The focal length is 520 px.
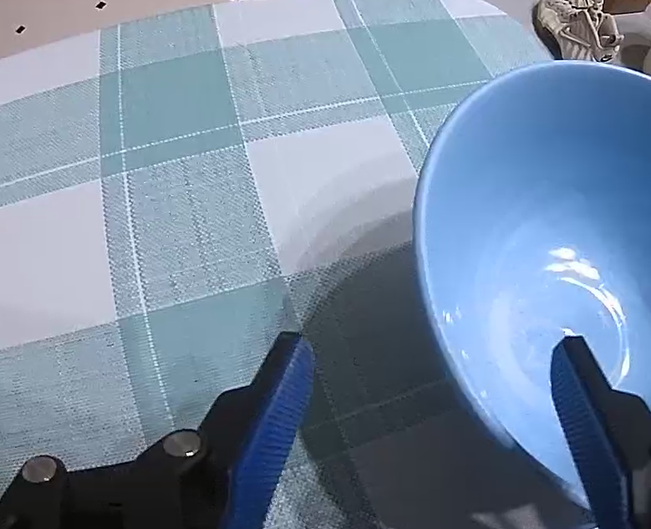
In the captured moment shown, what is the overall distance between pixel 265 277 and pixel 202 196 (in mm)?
54

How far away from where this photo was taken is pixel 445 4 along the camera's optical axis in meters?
0.34

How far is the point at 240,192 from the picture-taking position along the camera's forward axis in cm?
25.9

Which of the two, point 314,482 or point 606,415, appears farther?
point 314,482

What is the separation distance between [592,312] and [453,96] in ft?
0.54

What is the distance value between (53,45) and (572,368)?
366 mm

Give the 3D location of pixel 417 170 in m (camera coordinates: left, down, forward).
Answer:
(-0.050, -0.051, 0.271)

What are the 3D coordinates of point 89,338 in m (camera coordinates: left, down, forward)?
(0.120, 0.038, 0.235)

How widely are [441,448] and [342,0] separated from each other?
11.97 inches

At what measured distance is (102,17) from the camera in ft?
3.85

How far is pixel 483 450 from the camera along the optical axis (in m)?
0.21

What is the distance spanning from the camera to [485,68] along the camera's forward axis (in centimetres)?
31.4

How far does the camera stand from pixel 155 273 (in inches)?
9.51

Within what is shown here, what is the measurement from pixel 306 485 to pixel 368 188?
151 millimetres

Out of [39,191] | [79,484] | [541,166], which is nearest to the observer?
[79,484]

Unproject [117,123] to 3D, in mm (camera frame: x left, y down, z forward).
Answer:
(125, -78, 274)

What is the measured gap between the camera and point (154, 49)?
0.30 metres

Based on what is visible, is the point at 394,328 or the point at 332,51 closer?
the point at 394,328

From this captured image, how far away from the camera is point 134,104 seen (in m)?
0.28

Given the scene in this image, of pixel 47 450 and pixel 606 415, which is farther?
pixel 47 450

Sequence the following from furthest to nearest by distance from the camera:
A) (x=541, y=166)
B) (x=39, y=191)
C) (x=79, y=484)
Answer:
(x=39, y=191)
(x=541, y=166)
(x=79, y=484)

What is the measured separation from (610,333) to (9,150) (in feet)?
1.12

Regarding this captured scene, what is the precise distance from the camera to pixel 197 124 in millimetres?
277
